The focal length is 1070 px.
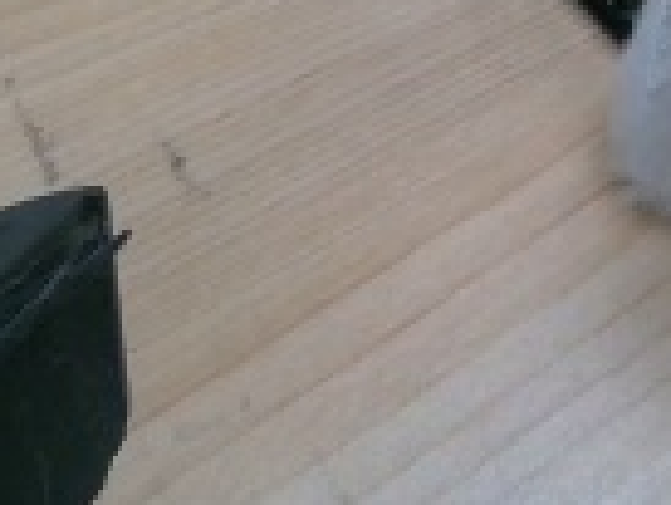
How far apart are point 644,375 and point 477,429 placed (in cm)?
2.8

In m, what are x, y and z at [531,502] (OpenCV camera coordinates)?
(0.030, 0.038, 0.164)

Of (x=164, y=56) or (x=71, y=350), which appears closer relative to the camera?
(x=71, y=350)

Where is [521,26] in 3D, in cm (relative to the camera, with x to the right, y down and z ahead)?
(3.7, -4.5, 20.7)

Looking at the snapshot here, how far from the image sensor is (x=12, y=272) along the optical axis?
82mm

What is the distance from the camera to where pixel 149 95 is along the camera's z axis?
212mm

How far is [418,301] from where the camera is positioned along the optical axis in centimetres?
18.2

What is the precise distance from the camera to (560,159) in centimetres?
19.1

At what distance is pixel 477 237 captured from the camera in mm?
186

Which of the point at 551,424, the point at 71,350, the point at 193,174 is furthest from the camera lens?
the point at 193,174

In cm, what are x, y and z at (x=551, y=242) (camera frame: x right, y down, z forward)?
(3.8, -0.2, 18.4)

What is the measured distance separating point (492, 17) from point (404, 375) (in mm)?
77

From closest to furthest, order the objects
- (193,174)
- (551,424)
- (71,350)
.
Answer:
(71,350) < (551,424) < (193,174)

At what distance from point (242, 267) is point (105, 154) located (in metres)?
0.04

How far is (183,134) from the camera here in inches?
8.11

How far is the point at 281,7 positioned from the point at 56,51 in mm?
46

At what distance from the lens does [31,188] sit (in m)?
0.20

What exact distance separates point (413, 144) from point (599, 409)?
6.0 cm

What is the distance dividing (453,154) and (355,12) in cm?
4.0

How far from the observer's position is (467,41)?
8.16 inches

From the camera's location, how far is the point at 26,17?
0.740ft
